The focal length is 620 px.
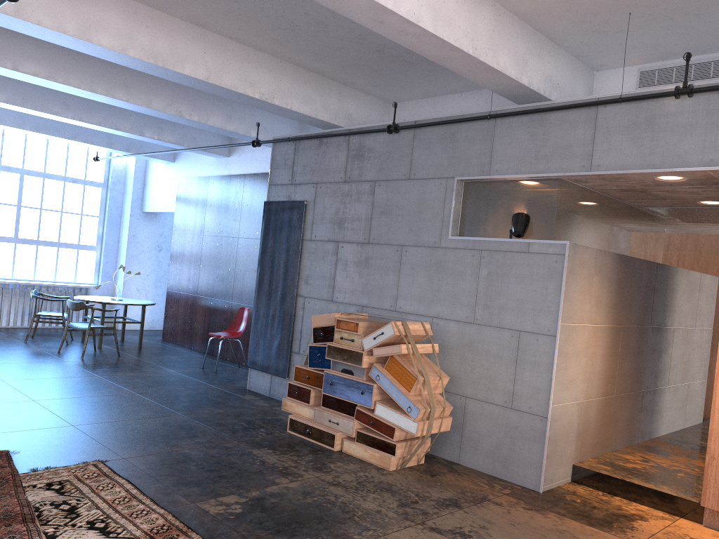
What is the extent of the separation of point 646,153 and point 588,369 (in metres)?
2.03

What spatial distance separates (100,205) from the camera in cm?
1293

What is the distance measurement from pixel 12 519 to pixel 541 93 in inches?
202

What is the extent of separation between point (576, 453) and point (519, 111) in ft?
10.3

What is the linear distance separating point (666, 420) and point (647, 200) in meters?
2.82

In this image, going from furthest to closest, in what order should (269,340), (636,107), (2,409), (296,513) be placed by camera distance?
(269,340) > (2,409) > (636,107) > (296,513)

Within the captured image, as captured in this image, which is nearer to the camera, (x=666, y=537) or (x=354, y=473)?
(x=666, y=537)

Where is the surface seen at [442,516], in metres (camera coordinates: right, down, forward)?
(0.41, 1.70, 4.52)

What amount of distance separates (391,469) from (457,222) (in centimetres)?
243

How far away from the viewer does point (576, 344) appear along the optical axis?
5.53m

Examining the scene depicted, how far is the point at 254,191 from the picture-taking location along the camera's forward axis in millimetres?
10222

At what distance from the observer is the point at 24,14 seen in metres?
5.09

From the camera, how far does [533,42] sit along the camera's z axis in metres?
5.44

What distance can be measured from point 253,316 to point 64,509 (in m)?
4.42

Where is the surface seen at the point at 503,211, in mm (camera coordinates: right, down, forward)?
(1104, -670, 5828)

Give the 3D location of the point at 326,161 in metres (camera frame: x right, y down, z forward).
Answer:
(-0.72, -1.46, 7.47)

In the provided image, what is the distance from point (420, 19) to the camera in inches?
172

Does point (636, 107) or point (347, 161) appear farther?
point (347, 161)

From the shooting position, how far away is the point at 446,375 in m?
5.76

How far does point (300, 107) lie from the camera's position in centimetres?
717

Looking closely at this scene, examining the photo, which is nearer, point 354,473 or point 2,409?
point 354,473

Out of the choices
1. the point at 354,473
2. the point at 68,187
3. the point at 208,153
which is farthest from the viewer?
the point at 68,187

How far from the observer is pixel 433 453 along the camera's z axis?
6.08 m
